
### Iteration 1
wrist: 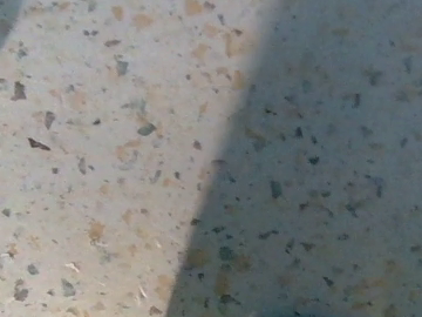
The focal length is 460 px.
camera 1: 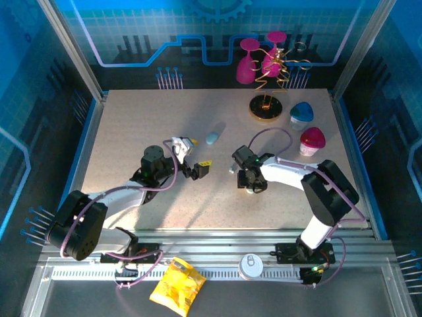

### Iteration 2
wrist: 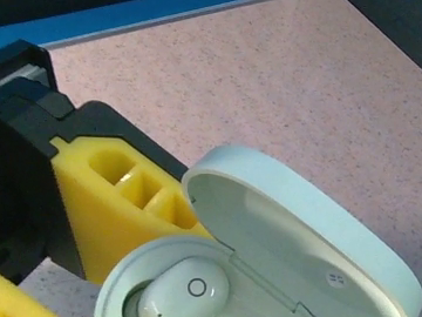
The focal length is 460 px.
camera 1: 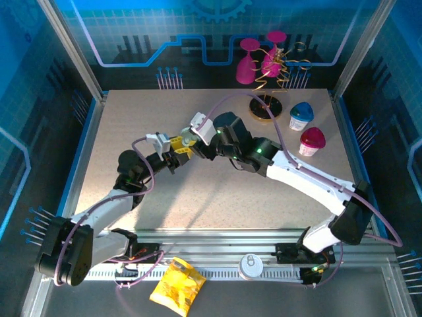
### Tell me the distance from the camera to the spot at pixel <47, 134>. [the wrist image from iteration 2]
Roughly 0.129 metres

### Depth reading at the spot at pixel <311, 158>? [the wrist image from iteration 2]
Roughly 0.508 metres

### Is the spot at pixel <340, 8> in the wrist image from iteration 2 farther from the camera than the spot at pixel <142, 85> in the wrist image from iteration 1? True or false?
True

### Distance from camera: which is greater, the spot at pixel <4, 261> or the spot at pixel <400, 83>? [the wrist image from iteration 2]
The spot at pixel <400, 83>

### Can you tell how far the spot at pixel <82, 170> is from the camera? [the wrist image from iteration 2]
Roughly 0.126 metres

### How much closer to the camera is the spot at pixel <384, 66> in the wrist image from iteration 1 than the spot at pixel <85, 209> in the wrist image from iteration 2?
0.052 metres

